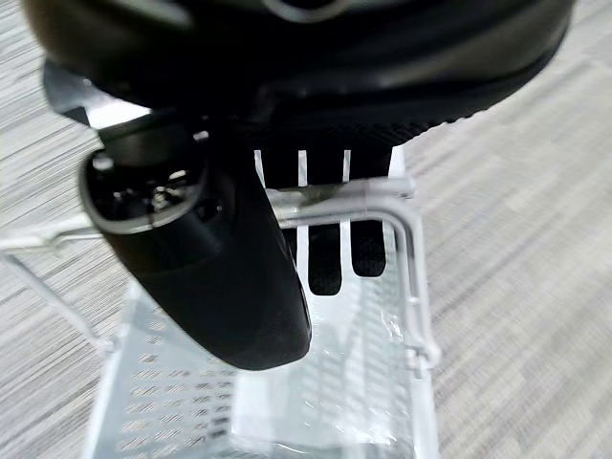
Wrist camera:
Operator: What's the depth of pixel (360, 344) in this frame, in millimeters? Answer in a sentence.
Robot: In this image, the depth of pixel (360, 344) is roughly 483mm.
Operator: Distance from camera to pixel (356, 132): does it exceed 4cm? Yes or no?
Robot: yes
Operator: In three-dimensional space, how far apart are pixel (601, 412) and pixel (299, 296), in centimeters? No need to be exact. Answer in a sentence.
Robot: In the real scene, pixel (601, 412) and pixel (299, 296) are separated by 76cm, point to point.
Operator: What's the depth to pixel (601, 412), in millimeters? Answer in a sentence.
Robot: The camera sees pixel (601, 412) at a depth of 513mm.
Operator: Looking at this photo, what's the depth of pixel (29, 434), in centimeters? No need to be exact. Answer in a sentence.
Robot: The distance between the lens and pixel (29, 434) is 55cm.
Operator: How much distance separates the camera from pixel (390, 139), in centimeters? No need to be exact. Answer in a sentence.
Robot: From the lens, pixel (390, 139) is about 7cm away.
